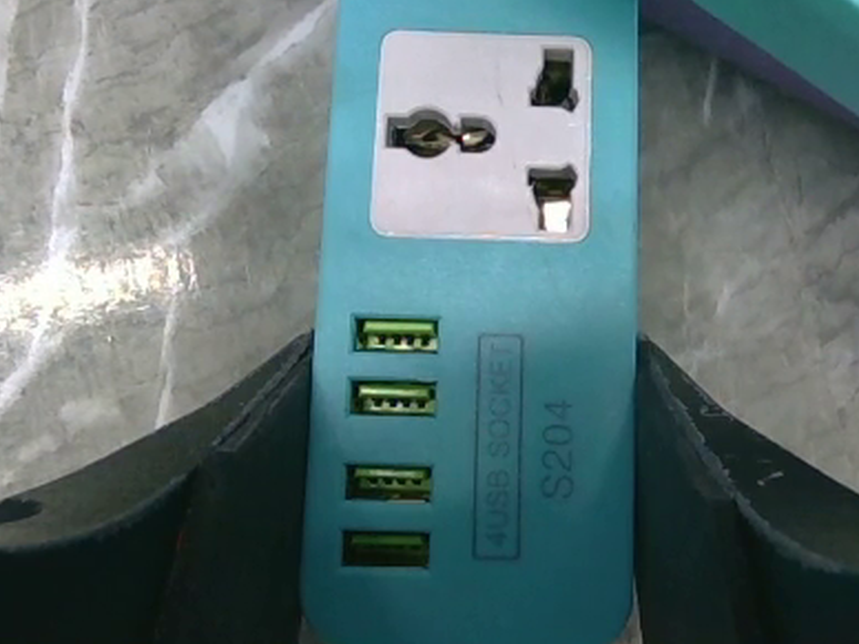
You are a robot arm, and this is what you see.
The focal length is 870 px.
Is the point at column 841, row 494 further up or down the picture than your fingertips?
down
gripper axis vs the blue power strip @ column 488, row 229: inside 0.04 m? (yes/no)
yes
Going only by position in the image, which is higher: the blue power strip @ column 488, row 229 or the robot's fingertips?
the blue power strip @ column 488, row 229
